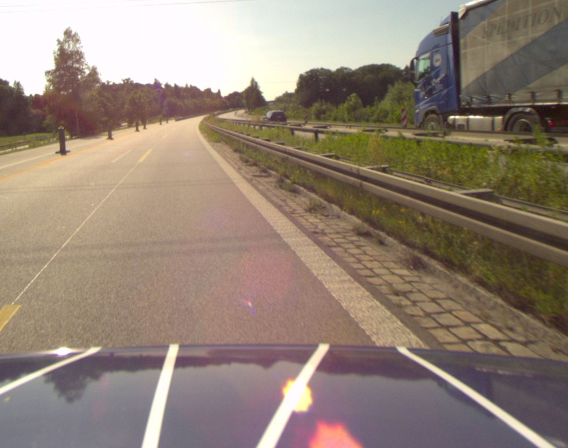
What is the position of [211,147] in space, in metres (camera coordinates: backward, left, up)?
(-21.88, 3.74, 3.73)

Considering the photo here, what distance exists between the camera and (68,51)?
40764 mm

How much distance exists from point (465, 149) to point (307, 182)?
2985mm

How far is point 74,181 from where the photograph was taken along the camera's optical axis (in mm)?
10894

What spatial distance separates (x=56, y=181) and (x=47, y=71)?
132ft

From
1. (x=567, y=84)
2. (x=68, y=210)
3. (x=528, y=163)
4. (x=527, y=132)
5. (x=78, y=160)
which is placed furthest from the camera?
(x=78, y=160)

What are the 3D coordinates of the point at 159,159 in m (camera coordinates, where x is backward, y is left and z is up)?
(-16.32, 4.81, 2.35)

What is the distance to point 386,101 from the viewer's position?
1906 inches

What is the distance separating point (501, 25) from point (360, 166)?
23.4 feet

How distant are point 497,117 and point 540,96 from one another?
1.73m

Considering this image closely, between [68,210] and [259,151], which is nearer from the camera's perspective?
[68,210]

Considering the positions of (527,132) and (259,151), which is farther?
(259,151)

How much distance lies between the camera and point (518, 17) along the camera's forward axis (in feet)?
36.3

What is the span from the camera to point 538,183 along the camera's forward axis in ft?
26.9

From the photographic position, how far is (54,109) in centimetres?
4195

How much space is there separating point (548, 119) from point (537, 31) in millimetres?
2011

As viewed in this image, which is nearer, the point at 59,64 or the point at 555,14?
the point at 555,14

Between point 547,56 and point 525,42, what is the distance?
0.70 meters

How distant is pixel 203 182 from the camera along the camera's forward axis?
10872mm

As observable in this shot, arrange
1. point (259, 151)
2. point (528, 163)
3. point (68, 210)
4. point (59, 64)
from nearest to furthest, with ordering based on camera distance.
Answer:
point (528, 163) < point (68, 210) < point (259, 151) < point (59, 64)

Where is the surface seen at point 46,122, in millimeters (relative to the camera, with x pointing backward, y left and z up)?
(-43164, 26034, 10484)

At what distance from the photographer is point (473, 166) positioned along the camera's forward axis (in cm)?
540

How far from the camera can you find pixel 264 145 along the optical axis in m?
14.1
